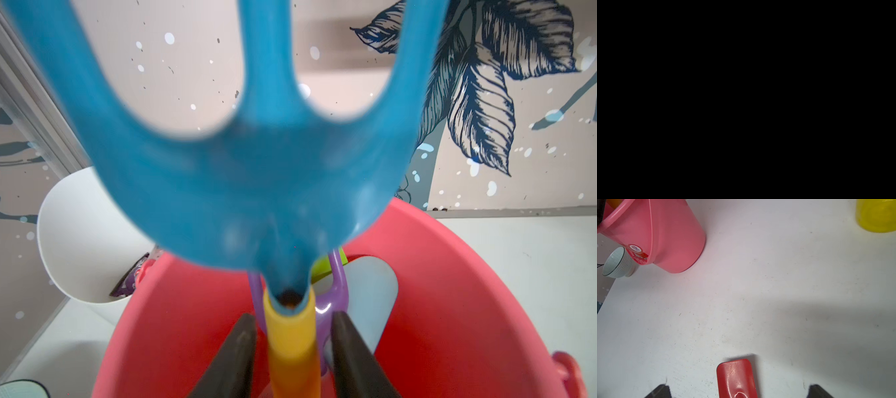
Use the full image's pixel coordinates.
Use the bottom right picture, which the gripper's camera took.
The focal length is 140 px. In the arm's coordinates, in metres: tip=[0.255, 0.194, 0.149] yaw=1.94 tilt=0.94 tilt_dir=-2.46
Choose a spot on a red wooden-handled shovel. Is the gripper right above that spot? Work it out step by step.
Red wooden-handled shovel: pixel (740, 393)
Spot straight below the gripper: (776, 383)
Gap right in the image ≈ -0.057 m
Gap up in the image ≈ -0.014 m
Image right, in the arm's axes = (cos(yaw), sin(yaw)) = (cos(1.94), sin(1.94)) = (-0.361, 0.933)
Image up, in the arm's axes = (-sin(yaw), cos(yaw)) = (-0.933, -0.361)
Move = gap right * image right + gap up * image up = -0.057 * (-0.361, 0.933) + (-0.014) * (-0.933, -0.361) = (0.034, -0.048) m
New position = tip + move = (0.255, 0.194) + (0.034, -0.048) = (0.289, 0.146) m
Distance to move = sqrt(0.034^2 + (-0.048)^2) = 0.059 m
Lined up (within 0.02 m)? 0.059 >= 0.02, so no
